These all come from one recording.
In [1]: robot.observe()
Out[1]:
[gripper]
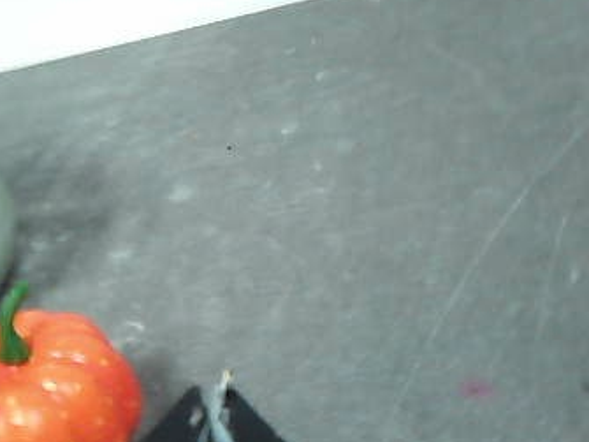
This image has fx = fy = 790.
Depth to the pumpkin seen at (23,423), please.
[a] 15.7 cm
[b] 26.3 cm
b

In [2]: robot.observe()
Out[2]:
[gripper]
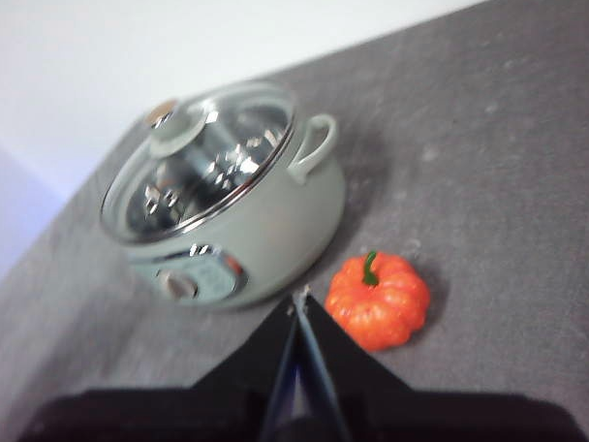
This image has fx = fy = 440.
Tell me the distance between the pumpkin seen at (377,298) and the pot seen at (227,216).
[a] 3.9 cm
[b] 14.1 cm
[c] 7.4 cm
b

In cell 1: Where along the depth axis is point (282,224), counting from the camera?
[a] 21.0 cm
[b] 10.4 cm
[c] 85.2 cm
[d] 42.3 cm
d

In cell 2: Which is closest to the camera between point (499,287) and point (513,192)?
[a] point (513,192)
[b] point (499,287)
b

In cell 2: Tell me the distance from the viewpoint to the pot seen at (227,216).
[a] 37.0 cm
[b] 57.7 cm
a

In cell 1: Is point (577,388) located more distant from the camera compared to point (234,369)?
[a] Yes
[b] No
b

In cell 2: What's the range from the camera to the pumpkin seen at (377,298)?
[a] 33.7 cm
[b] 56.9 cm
a

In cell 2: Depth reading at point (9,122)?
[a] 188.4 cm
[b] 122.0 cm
b

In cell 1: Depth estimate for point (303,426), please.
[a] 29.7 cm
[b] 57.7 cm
a

